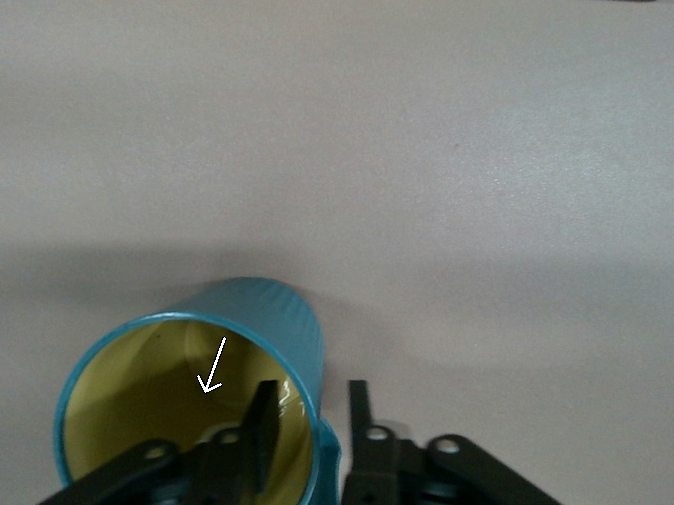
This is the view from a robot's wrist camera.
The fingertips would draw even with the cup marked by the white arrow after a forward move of 4.4 centimetres.
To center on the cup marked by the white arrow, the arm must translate left.
